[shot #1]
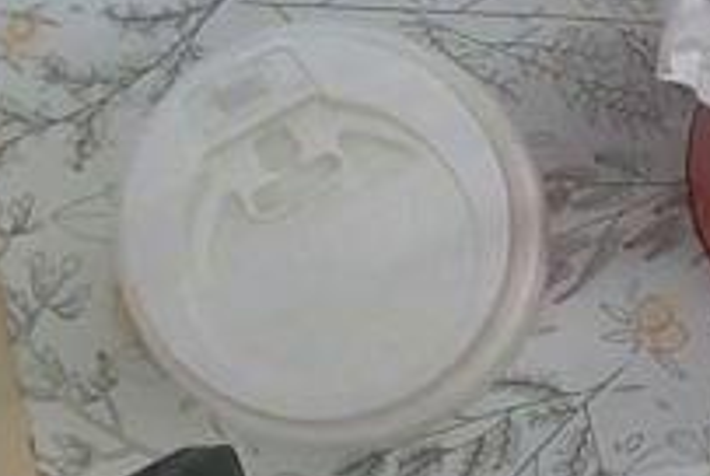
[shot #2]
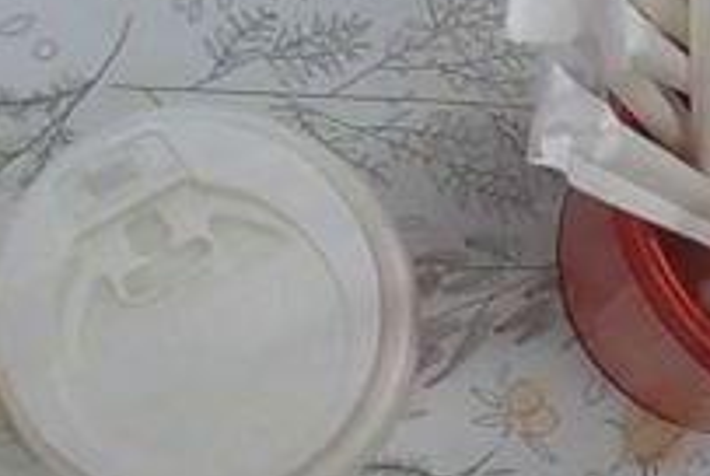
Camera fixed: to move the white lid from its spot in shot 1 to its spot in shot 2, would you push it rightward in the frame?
no

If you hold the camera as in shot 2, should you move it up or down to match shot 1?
down

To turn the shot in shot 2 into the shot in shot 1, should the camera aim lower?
yes

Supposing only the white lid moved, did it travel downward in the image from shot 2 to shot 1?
no

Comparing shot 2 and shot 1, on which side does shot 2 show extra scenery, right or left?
right

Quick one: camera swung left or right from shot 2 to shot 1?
left

